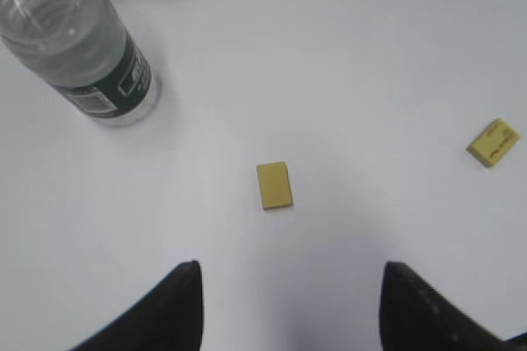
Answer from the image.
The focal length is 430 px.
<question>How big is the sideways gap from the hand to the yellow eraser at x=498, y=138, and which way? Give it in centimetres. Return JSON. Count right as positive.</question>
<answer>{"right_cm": 15.4}</answer>
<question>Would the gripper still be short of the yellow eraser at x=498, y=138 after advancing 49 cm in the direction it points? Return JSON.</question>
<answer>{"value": false}</answer>
